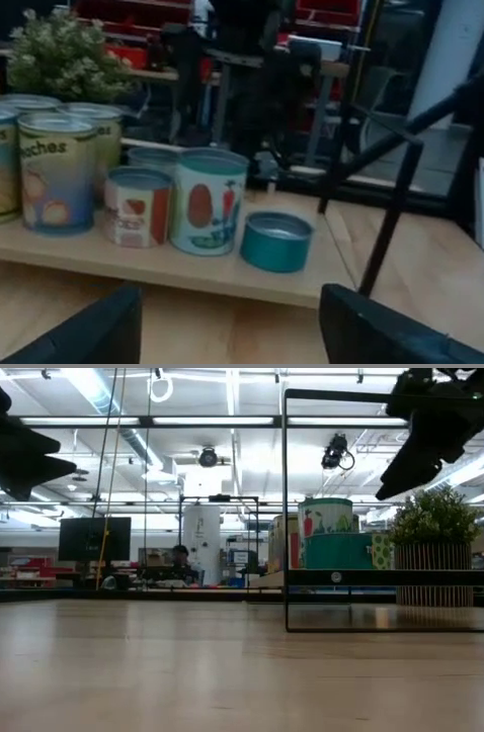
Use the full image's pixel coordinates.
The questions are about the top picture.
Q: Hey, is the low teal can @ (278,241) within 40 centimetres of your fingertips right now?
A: Yes.
